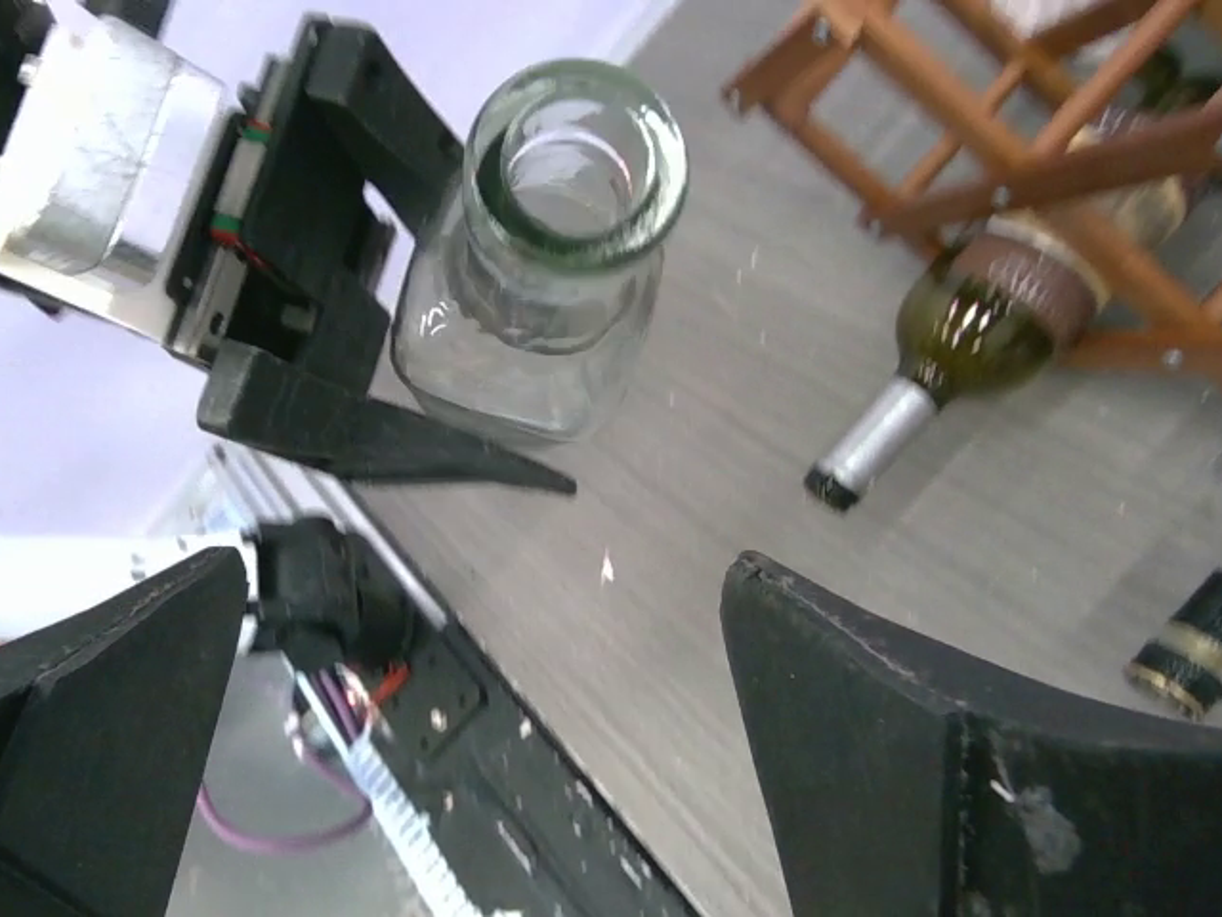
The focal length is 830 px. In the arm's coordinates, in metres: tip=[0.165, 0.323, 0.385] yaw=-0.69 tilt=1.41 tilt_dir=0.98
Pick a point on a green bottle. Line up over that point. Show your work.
Green bottle: at (991, 325)
Spot straight below the gripper: (846, 801)
Gap right in the image ≈ 0.123 m
Gap up in the image ≈ 0.189 m
Image right, in the arm's axes = (cos(yaw), sin(yaw)) = (cos(-0.69), sin(-0.69)) = (0.771, -0.637)
Image up, in the arm's axes = (-sin(yaw), cos(yaw)) = (0.637, 0.771)
Move = gap right × image right + gap up × image up = 0.123 × (0.771, -0.637) + 0.189 × (0.637, 0.771) = (0.215, 0.067) m
Goal = tip + move = (0.165, 0.323) + (0.215, 0.067) = (0.380, 0.390) m
Distance to move = √(0.215² + 0.067²) = 0.225 m
Lined up before moving (within 0.02 m)? 0.225 ≥ 0.02, so no
